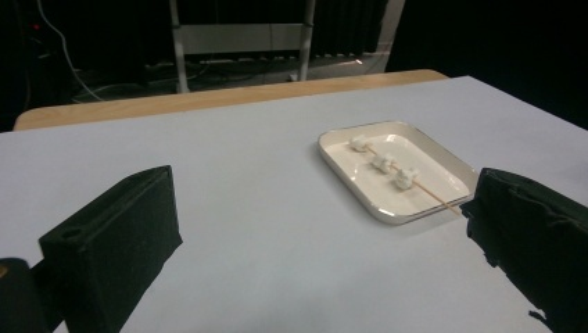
Of the surface at column 454, row 317 and the surface at column 96, row 164, the more distant from the viewpoint is the surface at column 96, row 164.
Between the surface at column 83, row 265 and the surface at column 456, row 29, the object deeper in the scene is the surface at column 456, row 29.
In this photo, of the surface at column 99, row 115 and the surface at column 365, row 203, the one closer to the camera is the surface at column 365, row 203.
From the viewpoint of this photo, the surface at column 49, row 255 is 5 cm away.
The surface at column 456, row 29 and the surface at column 83, row 265 sit about 136 cm from each other.
The segment joining the surface at column 365, row 203 and the surface at column 454, row 317 has a length of 12 cm.
